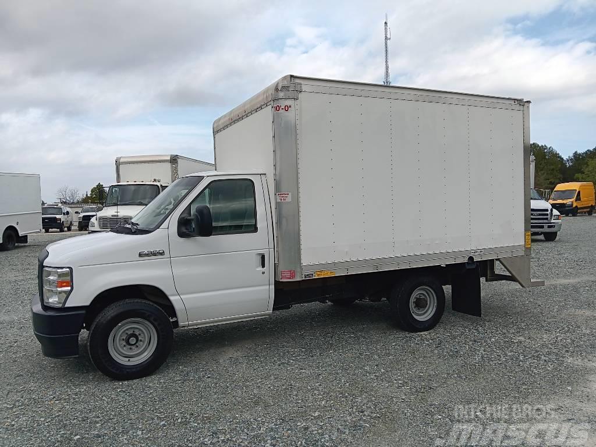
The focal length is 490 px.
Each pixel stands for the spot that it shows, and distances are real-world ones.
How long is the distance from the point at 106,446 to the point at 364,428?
2124 mm

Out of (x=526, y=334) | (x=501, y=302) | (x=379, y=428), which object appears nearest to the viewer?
(x=379, y=428)

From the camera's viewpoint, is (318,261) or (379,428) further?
(318,261)

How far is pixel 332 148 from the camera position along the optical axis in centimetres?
604

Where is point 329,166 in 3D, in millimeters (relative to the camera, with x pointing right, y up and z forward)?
(384, 700, 6020)

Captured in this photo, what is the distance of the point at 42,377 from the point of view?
5527mm

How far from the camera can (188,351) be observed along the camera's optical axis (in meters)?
6.29

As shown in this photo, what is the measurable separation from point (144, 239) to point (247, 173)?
143 cm

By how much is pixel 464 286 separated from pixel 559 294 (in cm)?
299

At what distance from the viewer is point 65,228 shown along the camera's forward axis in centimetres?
3812

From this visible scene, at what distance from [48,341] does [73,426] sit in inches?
44.2

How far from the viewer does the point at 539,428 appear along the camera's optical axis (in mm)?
4062

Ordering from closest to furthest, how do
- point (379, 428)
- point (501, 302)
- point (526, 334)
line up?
point (379, 428) < point (526, 334) < point (501, 302)

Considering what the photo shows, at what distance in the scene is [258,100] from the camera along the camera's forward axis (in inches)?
242

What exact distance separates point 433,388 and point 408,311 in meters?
1.94

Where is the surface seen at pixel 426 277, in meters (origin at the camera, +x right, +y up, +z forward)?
(1.84, -0.77, 6.97)

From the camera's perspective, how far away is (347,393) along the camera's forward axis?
4.86 meters

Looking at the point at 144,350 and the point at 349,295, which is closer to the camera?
the point at 144,350

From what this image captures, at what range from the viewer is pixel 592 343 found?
6.28 m

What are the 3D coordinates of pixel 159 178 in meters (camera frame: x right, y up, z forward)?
(-4.81, 1.54, 16.91)

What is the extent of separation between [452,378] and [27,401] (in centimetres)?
436

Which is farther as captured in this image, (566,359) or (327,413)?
(566,359)

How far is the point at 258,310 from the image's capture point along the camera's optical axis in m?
5.97
